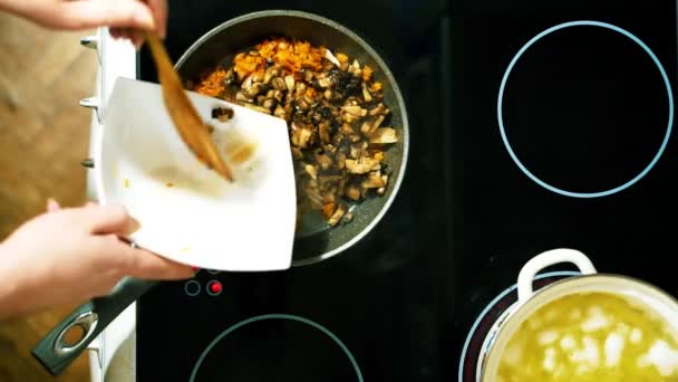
Q1. I need the width of the burner ring outline seen at (668, 125).
A1. Best guess: 17.9 cm.

Q2. Width across the frying pan seen at (312, 231), please.
A2. Maybe 24.3 cm.

Q3. how long the frying pan seen at (312, 231) in real life
A3. I make the frying pan seen at (312, 231) about 44.8 cm.

